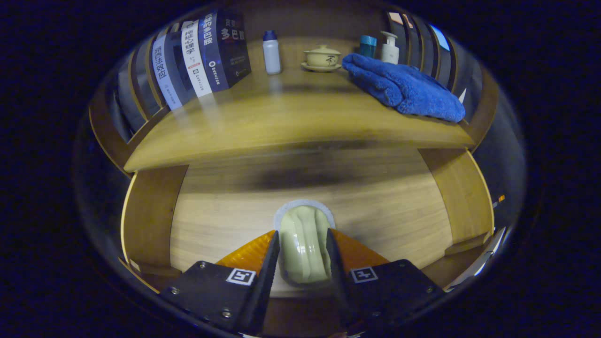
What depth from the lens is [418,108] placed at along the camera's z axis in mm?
123

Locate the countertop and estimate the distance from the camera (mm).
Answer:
(291, 122), 131 mm

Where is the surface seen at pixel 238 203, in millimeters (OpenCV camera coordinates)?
(-92, 45, 204)

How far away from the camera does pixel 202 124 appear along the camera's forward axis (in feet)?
0.45

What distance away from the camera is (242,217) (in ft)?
0.63

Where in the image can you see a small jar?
[367,46]

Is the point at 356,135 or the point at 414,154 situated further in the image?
the point at 414,154

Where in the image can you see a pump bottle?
(389,48)

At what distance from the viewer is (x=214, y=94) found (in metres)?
0.20

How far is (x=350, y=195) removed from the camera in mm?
207

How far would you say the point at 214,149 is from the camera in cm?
11.1

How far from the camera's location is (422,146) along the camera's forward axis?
0.413ft

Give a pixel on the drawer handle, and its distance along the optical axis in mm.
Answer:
(304, 247), 127 mm

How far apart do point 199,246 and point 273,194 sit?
0.478 feet

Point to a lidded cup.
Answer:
(322, 57)

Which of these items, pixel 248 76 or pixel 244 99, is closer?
pixel 244 99

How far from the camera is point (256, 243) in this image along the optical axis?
0.366ft

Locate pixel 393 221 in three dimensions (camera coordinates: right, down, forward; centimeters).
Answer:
(12.6, 7.5, 17.9)

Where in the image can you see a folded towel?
(404, 89)

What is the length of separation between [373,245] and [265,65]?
396 mm

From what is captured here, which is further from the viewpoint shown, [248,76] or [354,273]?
[248,76]

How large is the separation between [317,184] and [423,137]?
160 mm
